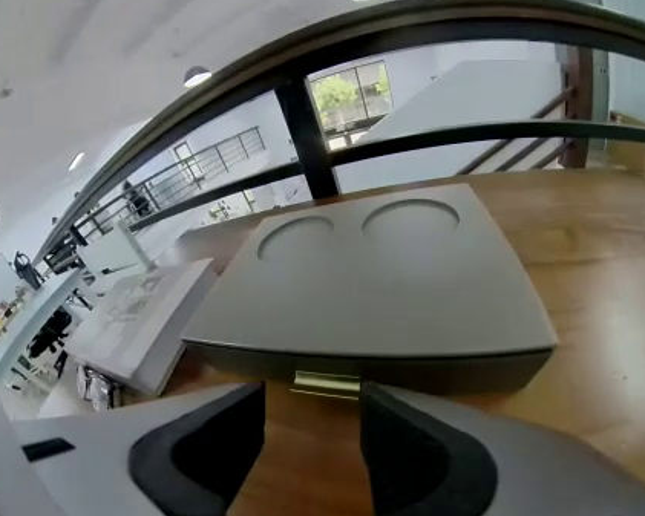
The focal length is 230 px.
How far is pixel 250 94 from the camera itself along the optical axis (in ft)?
1.233

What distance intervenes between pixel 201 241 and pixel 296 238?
1.166ft

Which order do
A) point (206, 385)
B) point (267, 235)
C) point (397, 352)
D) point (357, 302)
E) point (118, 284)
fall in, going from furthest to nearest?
point (118, 284) → point (267, 235) → point (206, 385) → point (357, 302) → point (397, 352)

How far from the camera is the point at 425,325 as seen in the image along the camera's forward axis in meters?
0.111

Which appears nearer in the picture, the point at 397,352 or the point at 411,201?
the point at 397,352

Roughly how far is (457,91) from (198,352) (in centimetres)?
210.3

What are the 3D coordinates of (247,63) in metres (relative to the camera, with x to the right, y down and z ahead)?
(-0.129, -0.353, 0.336)

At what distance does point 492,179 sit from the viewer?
30.8cm

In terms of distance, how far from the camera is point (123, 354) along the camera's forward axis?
0.587 feet

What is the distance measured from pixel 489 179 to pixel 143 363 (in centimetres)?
50.0

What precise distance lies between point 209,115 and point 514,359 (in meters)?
0.576

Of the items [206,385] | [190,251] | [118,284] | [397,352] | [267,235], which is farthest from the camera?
[190,251]

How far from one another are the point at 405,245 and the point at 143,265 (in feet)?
2.362

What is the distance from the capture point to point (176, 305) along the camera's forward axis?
0.220m

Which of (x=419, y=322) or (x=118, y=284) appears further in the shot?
(x=118, y=284)

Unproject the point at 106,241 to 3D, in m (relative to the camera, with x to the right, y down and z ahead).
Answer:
(-0.657, -0.061, 0.542)

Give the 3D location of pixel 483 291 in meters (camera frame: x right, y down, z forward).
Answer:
(0.090, 0.018, 0.114)

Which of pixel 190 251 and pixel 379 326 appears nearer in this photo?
pixel 379 326

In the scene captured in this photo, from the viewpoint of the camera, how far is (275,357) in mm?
130

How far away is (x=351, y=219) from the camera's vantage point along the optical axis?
8.60 inches

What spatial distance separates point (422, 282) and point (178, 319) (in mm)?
236

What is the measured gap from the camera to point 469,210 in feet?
0.561

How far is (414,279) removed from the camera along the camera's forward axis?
0.453 feet
